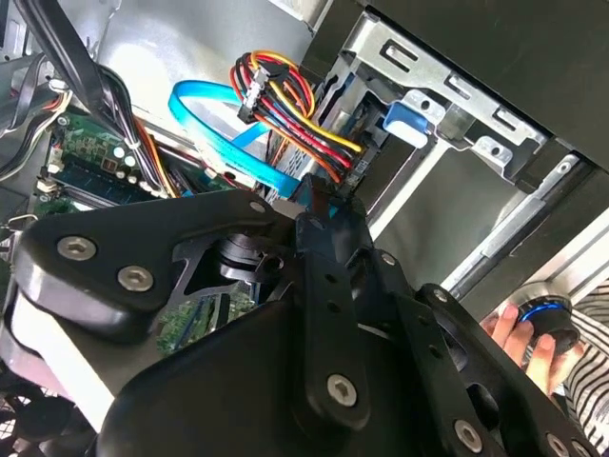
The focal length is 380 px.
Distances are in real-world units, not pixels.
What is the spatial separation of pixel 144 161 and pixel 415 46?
17.9cm

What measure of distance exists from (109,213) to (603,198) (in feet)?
0.55

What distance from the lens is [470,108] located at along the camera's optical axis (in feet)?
0.42

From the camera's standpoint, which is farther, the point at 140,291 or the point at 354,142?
the point at 354,142

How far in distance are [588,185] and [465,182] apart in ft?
0.24

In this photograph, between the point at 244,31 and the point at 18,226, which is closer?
the point at 244,31

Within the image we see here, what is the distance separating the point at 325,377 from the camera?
0.211 feet

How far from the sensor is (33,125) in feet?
0.88

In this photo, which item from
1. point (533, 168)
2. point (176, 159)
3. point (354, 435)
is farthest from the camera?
point (176, 159)

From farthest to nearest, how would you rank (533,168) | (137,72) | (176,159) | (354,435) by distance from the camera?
(137,72) > (176,159) > (533,168) > (354,435)

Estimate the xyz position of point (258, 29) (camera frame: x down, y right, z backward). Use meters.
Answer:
(-0.137, -0.031, -0.261)

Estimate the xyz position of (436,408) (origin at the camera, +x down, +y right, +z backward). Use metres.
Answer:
(0.033, 0.024, -0.068)

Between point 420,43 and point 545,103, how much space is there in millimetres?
46

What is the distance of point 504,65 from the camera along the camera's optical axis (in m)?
0.12

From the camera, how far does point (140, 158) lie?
0.760ft

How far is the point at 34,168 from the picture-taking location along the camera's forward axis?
29.7cm

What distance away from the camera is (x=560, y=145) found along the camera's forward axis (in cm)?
13.5

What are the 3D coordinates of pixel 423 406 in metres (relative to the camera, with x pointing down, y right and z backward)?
(0.034, 0.023, -0.071)

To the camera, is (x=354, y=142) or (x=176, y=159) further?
(x=176, y=159)

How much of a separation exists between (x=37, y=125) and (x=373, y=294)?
0.28 meters

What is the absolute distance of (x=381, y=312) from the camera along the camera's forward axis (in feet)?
0.34

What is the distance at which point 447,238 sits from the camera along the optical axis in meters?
0.20

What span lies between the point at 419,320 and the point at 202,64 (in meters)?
0.25
